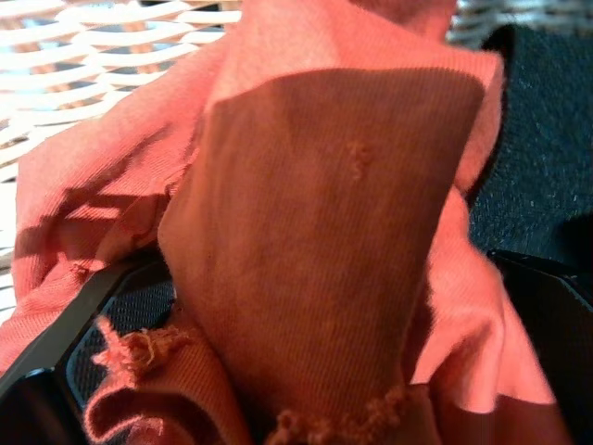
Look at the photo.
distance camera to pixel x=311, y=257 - 2.8 inches.
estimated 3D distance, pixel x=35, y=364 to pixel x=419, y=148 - 3.1 inches.
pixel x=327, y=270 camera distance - 2.7 inches.
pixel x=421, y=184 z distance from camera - 2.7 inches.
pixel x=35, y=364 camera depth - 2.5 inches.
